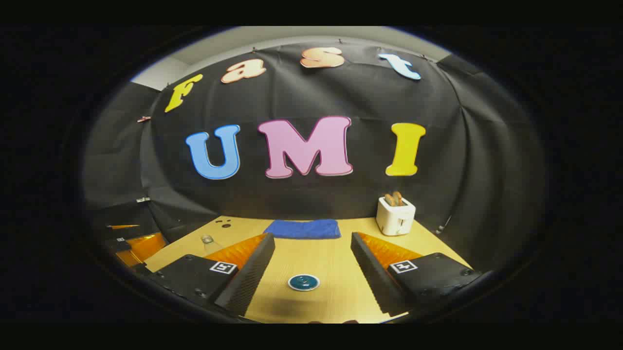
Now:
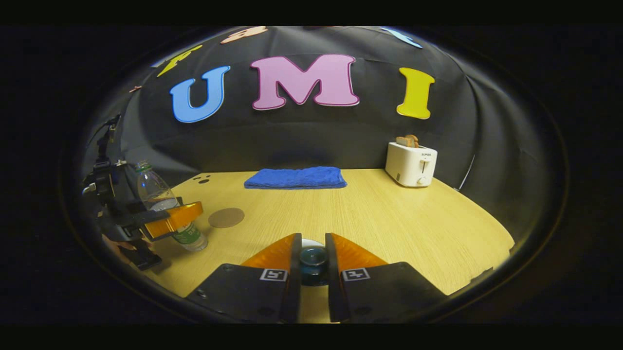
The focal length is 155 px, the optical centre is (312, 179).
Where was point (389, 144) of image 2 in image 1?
[379, 199]
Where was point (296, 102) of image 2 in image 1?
[300, 172]
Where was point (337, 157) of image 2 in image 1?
[336, 209]
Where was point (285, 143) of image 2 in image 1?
[293, 200]
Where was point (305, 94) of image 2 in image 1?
[308, 165]
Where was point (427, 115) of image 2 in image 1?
[414, 171]
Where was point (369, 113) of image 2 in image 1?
[361, 176]
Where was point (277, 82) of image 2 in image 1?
[284, 152]
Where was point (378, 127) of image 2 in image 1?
[369, 186]
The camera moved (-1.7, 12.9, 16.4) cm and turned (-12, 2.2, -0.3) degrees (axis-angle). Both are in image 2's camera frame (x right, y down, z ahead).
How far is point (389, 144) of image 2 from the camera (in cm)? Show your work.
Same point in image 1: (379, 199)
Lens distortion: too large to triangulate
Estimated depth ≈ 60.3 cm
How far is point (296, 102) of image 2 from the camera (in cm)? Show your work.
Same point in image 1: (300, 172)
Lens distortion: too large to triangulate
Estimated depth ≈ 51.9 cm
